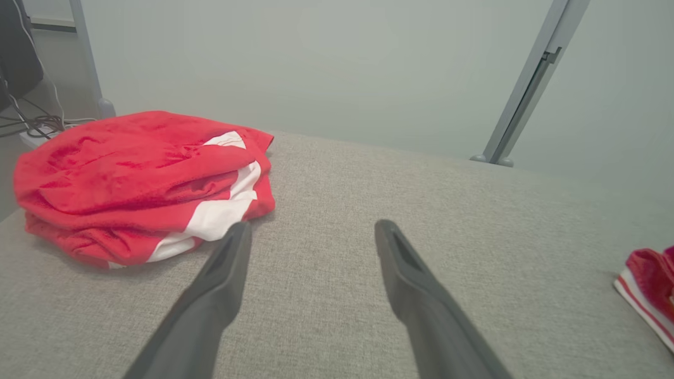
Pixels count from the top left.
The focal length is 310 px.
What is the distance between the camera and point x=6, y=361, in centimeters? 14.9 centimeters
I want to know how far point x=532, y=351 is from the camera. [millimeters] 198 millimeters
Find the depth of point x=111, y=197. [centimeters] 20.0 centimeters
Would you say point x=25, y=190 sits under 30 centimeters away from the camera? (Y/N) Y
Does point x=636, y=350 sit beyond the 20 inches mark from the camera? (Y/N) N
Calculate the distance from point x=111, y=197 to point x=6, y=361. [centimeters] 10.4 centimeters
